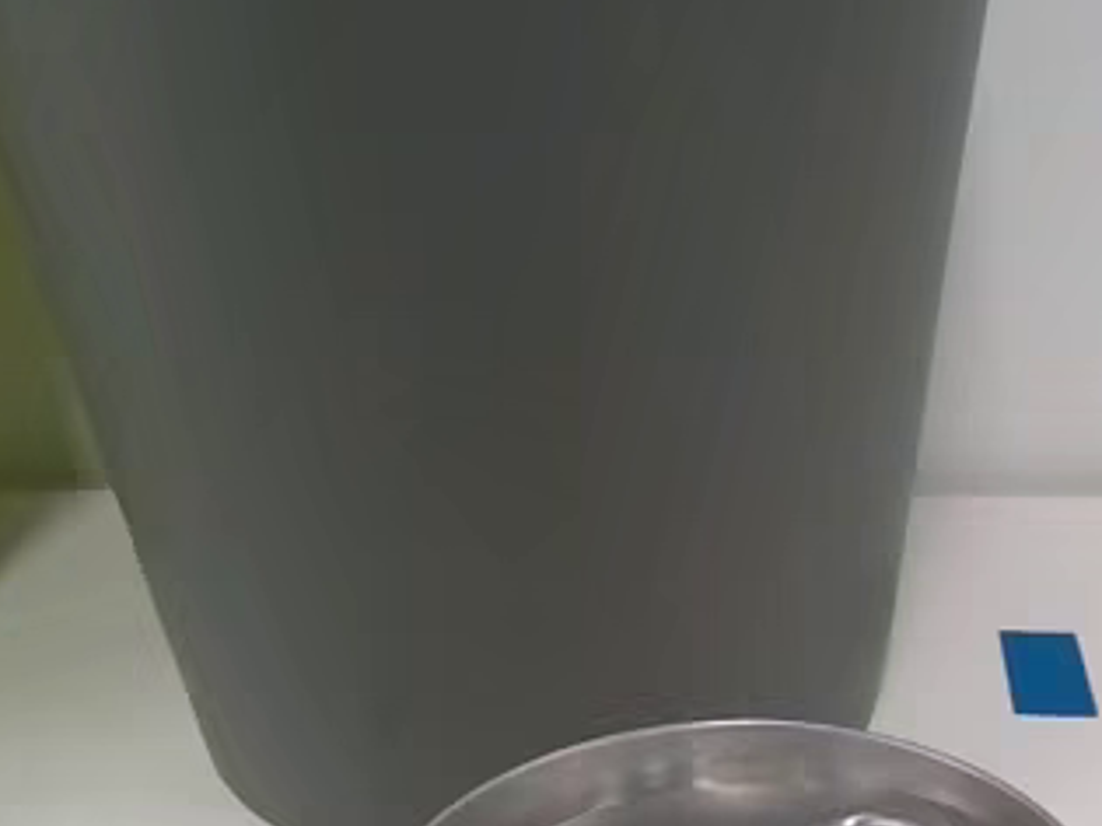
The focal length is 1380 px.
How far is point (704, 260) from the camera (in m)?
0.206
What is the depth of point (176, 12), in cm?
18.0
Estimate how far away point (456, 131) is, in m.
0.186
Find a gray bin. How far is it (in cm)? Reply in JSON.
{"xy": [484, 110], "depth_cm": 18.5}
